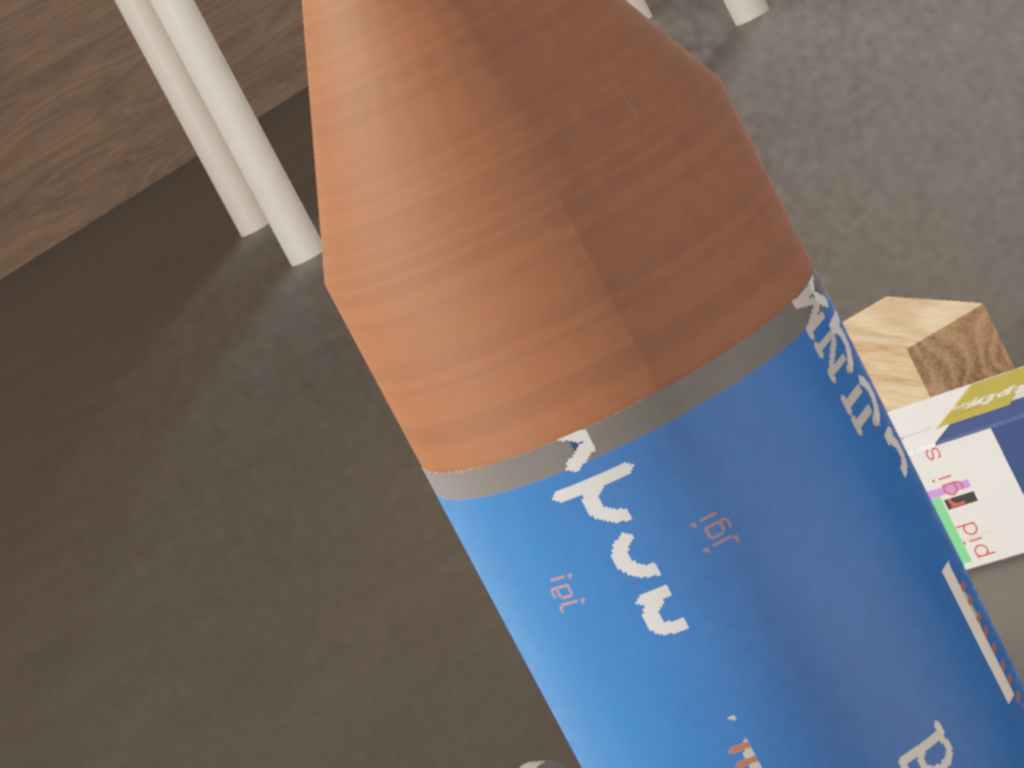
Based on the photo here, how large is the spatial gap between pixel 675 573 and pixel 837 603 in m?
0.028

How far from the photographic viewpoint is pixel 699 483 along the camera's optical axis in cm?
48.5

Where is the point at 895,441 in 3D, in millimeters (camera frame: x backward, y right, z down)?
(-514, 66, 10)

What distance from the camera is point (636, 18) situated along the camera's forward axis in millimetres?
500

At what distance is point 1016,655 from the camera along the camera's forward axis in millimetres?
741

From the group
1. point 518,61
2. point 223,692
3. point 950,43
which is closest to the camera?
point 518,61

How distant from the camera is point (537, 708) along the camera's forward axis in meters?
0.894

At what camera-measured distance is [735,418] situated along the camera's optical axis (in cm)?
48.6

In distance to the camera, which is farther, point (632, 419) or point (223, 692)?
point (223, 692)

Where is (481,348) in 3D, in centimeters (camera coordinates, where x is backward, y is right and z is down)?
(-48.4, -0.5, -0.6)

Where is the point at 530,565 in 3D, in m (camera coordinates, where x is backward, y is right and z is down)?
(-0.499, 0.003, 0.030)

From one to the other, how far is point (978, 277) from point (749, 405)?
65.8cm

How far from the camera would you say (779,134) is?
1.675m

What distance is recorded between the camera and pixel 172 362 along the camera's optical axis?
2.034m

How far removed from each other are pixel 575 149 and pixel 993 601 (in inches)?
13.47

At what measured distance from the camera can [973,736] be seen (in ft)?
1.656

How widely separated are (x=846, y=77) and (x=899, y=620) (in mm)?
1277

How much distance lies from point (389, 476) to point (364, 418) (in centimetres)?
16.5

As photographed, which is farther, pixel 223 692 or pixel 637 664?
pixel 223 692

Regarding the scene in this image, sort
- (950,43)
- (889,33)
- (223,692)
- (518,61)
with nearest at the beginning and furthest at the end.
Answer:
(518,61)
(223,692)
(950,43)
(889,33)

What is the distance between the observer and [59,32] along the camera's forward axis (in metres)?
3.641

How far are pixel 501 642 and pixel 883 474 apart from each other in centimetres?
48.7
